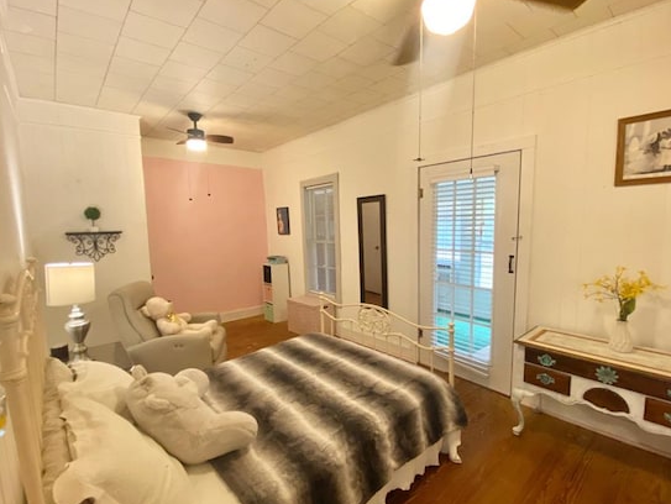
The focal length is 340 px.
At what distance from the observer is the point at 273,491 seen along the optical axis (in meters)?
1.19

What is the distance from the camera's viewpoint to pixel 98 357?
335 centimetres

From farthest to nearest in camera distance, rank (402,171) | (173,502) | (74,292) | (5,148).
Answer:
(402,171), (74,292), (5,148), (173,502)

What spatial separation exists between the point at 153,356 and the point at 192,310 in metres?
2.20

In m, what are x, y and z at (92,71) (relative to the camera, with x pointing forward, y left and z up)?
(2.53, 1.79, 1.33)

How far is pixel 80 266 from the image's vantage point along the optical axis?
2.33 metres

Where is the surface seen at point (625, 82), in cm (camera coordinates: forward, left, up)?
(207, -176, 102)

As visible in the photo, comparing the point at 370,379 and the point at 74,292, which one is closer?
the point at 370,379

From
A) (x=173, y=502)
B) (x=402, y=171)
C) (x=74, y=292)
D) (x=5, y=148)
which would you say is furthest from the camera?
(x=402, y=171)

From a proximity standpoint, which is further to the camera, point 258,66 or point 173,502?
point 258,66

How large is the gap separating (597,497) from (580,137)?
6.95 ft

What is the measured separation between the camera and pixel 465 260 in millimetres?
2881

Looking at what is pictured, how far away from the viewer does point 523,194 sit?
251cm

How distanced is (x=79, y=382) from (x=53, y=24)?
6.52ft

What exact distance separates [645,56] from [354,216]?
8.55ft

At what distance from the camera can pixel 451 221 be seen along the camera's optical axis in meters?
2.97

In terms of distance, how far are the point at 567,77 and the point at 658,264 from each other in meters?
1.33

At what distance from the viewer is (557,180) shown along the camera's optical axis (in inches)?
93.0

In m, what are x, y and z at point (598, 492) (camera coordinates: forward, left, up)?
(1.73, -1.39, -1.27)

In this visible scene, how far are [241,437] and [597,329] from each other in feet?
7.63

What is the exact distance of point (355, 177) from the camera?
3849mm

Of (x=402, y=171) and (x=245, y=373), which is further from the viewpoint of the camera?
(x=402, y=171)

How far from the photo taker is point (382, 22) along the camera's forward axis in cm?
203
